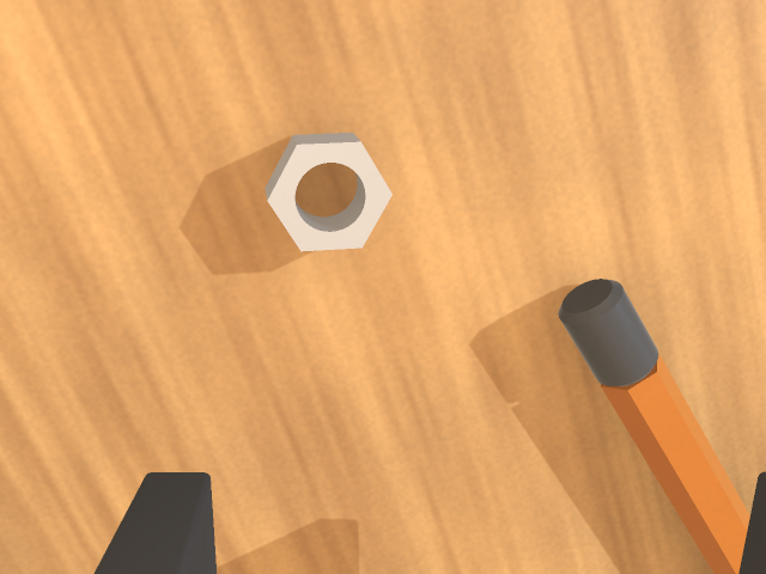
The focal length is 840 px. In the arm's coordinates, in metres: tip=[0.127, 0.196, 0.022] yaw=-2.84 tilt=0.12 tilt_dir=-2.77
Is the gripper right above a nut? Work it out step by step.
Nut: at (336, 225)
Where the gripper would land: (429, 418)
Offset right in the picture ≈ -0.014 m
Offset up in the picture ≈ 0.030 m
Picture right, in the arm's axes = (cos(yaw), sin(yaw)) = (cos(-2.84), sin(-2.84)) = (-0.955, -0.297)
Picture up, in the arm's axes = (-sin(yaw), cos(yaw)) = (0.297, -0.955)
Move = offset right * picture right + offset up * picture up = -0.014 * (-0.955, -0.297) + 0.030 * (0.297, -0.955) = (0.022, -0.024) m
Target = tip + move = (0.127, 0.196) + (0.022, -0.024) = (0.149, 0.172) m
Distance to move = sqrt(0.022^2 + (-0.024)^2) = 0.033 m
Lined up (within 0.02 m)? 0.033 >= 0.02, so no
